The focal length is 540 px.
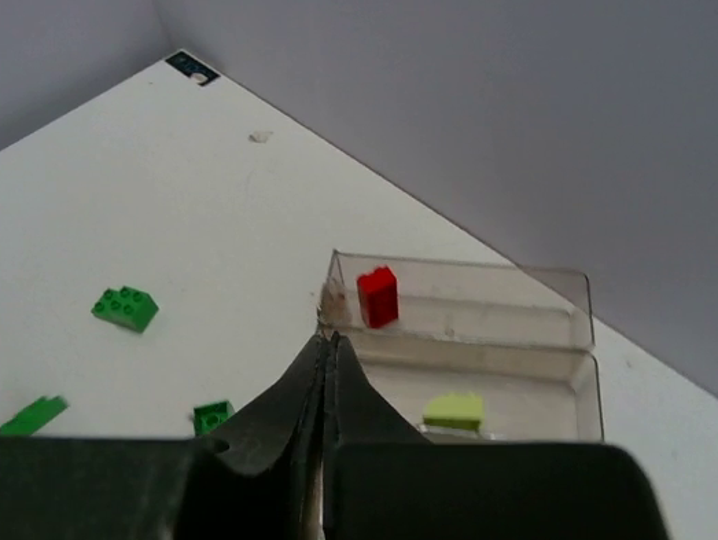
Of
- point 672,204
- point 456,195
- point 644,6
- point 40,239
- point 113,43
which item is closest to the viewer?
point 644,6

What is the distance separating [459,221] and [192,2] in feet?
1.588

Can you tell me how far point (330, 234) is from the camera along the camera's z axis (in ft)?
1.965

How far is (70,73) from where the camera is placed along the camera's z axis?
2.594ft

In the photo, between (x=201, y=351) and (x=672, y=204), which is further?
(x=201, y=351)

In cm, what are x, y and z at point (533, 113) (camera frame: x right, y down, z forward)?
(13.7, -12.3, 42.7)

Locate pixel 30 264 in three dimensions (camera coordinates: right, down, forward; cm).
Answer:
(-37.8, -0.6, 61.1)

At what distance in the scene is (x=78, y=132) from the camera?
0.749 m

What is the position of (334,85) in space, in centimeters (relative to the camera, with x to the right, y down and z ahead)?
(-2.8, -20.7, 61.2)

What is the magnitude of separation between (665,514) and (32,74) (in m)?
0.906

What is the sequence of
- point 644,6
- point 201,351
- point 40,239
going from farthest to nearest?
point 40,239 > point 201,351 > point 644,6

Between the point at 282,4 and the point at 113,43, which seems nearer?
the point at 282,4

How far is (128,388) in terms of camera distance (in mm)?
505

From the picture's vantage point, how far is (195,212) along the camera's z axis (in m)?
0.637

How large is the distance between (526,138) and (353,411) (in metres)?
0.405

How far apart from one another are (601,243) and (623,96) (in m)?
0.135

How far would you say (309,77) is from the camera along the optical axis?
2.096 ft

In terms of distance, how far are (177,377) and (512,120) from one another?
38.0 cm

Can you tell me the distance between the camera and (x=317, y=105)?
0.662 metres

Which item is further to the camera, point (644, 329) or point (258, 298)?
point (258, 298)

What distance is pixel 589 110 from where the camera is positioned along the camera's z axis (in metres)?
0.388

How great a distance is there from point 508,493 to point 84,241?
0.680 m

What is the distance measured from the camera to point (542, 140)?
43.6 centimetres
